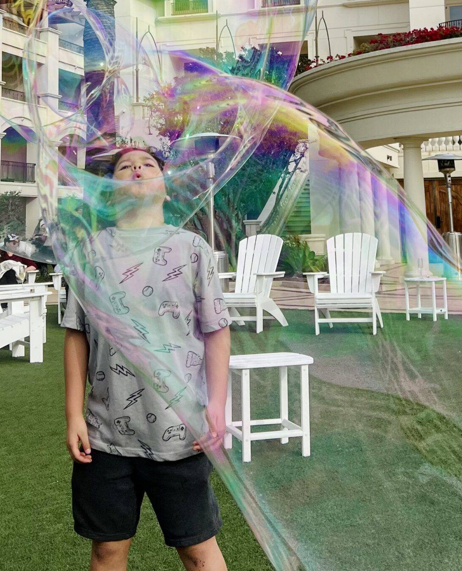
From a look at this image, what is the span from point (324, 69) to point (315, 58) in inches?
138

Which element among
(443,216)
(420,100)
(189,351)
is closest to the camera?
(189,351)

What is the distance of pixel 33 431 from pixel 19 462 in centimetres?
85

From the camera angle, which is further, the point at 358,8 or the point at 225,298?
the point at 358,8

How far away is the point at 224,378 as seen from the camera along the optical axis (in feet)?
7.57

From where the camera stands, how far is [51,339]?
12.0m

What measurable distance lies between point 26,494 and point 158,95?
9.26ft

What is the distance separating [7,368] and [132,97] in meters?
7.10

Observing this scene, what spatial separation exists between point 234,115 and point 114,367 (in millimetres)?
1199

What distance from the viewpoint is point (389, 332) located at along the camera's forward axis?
2864 millimetres

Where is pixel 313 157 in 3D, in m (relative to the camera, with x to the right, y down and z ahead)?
(0.33, -0.52, 3.11)

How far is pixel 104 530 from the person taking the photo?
2359mm

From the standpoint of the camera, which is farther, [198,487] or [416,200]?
[416,200]

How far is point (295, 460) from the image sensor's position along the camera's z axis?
2391mm

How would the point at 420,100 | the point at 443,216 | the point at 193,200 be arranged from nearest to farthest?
the point at 193,200 → the point at 420,100 → the point at 443,216

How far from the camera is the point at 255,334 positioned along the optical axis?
9.17 ft

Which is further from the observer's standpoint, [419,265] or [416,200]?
[416,200]

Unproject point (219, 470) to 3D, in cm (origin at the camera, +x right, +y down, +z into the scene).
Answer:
(-3, 54, 232)

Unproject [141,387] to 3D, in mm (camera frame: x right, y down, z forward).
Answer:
(-253, 289, 2279)

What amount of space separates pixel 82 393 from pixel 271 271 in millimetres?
778

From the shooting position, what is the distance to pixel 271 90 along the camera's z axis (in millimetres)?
3140

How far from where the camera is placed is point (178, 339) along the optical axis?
7.46 feet

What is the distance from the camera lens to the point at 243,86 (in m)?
3.08
